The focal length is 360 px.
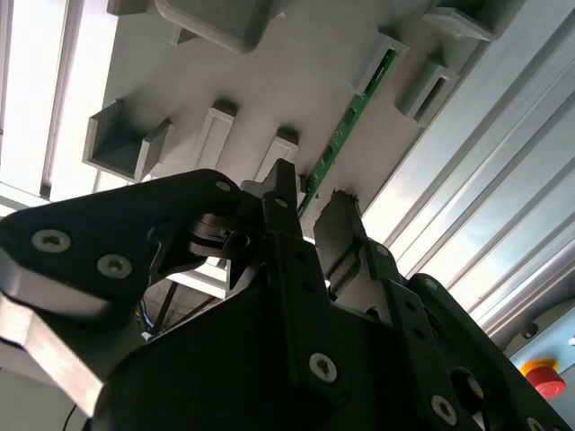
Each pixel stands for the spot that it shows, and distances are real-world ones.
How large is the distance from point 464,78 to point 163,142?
211 millimetres

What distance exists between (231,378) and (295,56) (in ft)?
0.680

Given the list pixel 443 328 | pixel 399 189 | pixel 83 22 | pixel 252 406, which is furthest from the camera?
pixel 399 189

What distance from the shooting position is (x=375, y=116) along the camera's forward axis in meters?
0.244

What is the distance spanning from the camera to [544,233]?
0.977ft

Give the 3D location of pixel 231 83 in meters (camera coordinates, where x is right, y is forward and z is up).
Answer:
(-0.036, 0.235, 0.086)

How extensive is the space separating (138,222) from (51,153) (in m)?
0.247

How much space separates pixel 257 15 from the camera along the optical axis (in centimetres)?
9.5

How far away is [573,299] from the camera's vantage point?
325 millimetres

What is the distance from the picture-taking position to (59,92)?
24.8 centimetres

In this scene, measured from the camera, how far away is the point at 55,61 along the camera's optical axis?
23.7 centimetres

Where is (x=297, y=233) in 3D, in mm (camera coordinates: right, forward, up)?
(4, 108, -6)

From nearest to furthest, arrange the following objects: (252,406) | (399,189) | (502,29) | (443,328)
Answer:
(252,406), (443,328), (502,29), (399,189)

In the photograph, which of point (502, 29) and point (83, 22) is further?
point (83, 22)

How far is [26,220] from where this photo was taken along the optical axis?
7.0 centimetres

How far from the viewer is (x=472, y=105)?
0.244 meters

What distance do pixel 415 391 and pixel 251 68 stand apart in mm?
211

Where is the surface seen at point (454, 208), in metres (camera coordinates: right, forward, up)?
(0.137, 0.289, 0.003)

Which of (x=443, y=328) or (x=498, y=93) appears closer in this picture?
(x=443, y=328)

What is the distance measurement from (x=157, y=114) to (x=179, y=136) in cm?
2.1

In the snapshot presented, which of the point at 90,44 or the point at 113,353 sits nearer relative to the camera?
the point at 113,353

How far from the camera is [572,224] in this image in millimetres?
293

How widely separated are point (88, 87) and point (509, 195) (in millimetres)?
325
